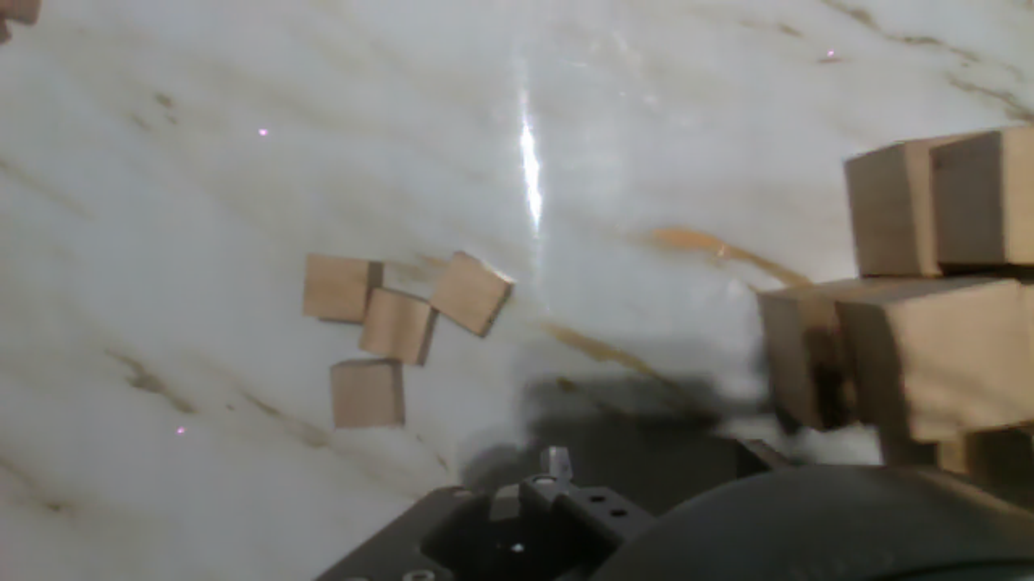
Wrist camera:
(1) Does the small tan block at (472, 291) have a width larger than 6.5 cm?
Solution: No
